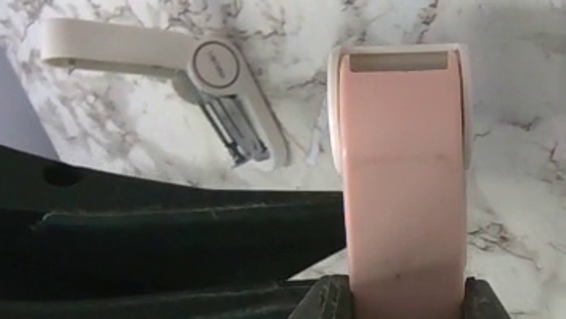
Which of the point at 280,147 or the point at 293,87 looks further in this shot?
the point at 280,147

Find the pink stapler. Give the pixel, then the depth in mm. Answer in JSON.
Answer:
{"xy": [400, 169], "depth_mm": 122}

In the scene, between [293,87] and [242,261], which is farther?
[293,87]

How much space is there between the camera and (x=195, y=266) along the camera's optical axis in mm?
189

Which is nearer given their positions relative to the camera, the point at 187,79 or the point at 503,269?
the point at 503,269

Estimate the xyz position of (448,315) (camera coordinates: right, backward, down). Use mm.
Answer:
(31, -127, 30)

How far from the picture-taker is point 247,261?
0.613 feet

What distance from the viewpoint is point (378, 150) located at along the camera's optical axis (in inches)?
4.84

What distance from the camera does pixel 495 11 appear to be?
192 millimetres

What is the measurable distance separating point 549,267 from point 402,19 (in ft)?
0.317

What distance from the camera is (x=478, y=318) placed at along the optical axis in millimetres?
108

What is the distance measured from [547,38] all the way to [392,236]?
0.089 metres

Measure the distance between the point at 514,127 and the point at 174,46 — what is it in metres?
0.162

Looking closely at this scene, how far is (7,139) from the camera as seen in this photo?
0.713m

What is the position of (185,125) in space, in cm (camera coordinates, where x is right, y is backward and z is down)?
(-5.3, -41.5, -1.9)

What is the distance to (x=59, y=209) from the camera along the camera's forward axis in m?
0.182

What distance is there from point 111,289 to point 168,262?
0.068ft

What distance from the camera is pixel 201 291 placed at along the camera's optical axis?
0.163 m
